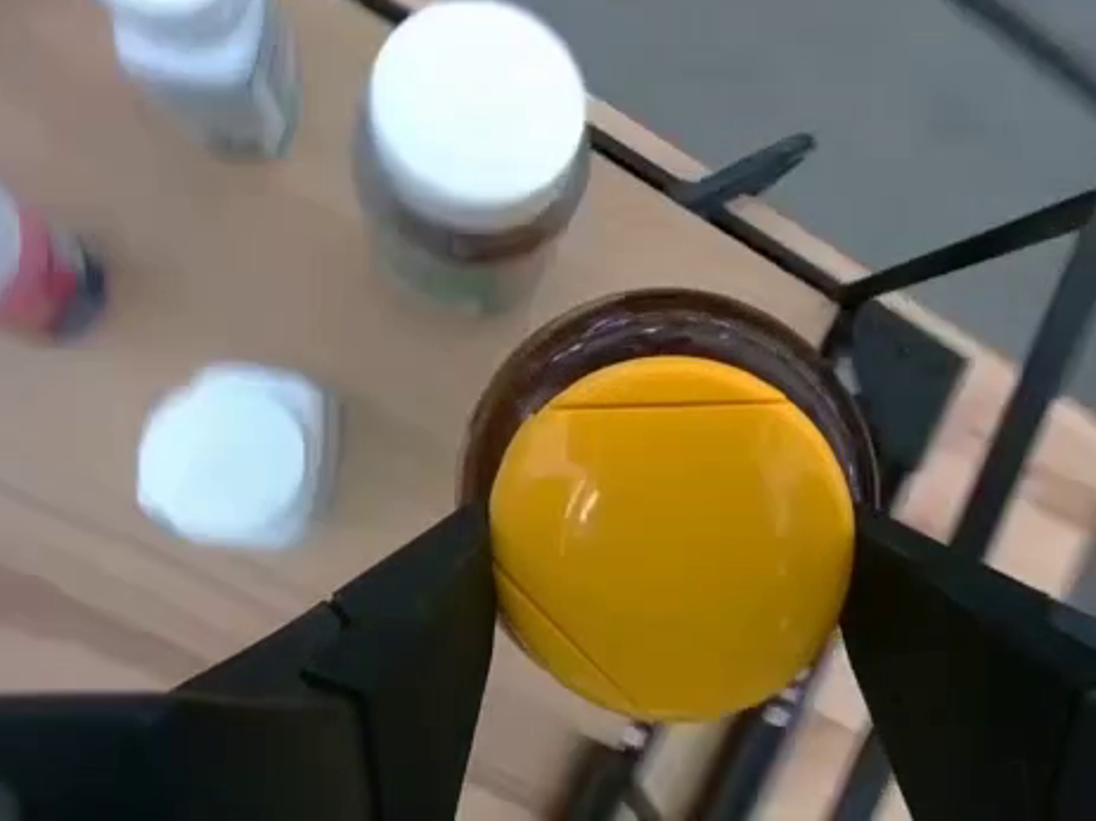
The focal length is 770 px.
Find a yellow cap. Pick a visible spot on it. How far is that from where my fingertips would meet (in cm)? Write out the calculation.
Where the fingertips would meet: pixel (673, 531), depth ≈ 10.9 cm
Yellow cap: pixel (671, 502), depth ≈ 9.3 cm
Ahead = object depth - fingertip depth = 9.3 - 10.9 = -1.6 cm
Right of the fingertips ≈ -0.2 cm
Down from the fingertips ≈ -0.6 cm
Distance = sqrt(ahead^2 + right^2 + down^2) = sqrt((-1.6)^2 + (-0.2)^2 + (-0.6)^2) = 1.7 cm
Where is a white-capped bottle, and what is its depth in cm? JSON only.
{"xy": [197, 27], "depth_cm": 20.1}
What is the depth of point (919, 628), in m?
0.081
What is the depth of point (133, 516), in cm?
30.0
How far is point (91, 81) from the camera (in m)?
0.268
